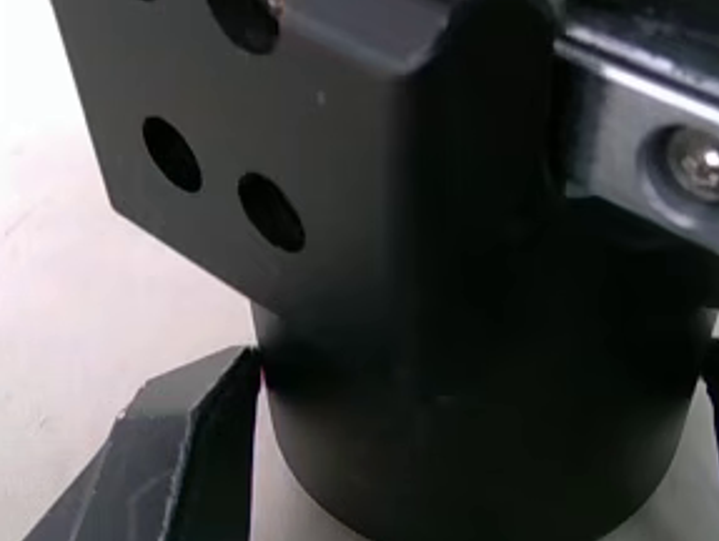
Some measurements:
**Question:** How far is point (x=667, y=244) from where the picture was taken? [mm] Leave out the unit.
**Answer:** 66

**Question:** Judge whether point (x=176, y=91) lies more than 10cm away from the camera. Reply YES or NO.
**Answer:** NO

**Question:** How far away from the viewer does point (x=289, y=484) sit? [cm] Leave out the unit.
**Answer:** 10.7

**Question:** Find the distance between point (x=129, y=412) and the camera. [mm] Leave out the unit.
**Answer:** 76

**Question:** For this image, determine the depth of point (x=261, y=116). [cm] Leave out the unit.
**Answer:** 6.1

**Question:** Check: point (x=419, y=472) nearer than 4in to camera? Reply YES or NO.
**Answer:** YES

